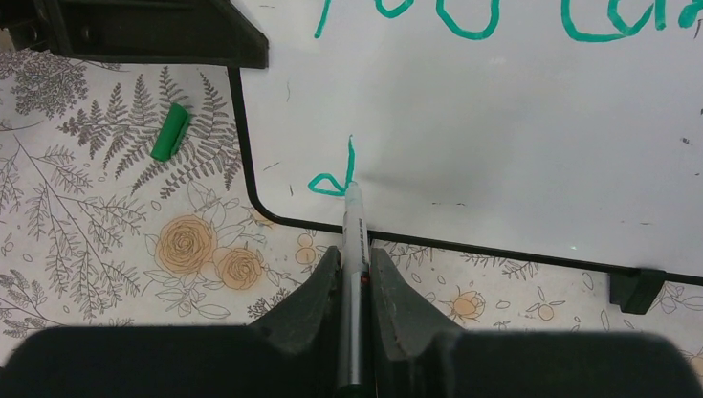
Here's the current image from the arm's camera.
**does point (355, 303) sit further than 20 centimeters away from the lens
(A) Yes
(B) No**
(B)

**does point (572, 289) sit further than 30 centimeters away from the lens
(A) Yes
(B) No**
(B)

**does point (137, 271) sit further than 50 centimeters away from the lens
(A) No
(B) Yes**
(A)

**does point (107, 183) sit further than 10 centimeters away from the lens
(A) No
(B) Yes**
(B)

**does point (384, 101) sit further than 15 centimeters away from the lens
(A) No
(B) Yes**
(B)

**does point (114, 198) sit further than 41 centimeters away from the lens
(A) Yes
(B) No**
(B)

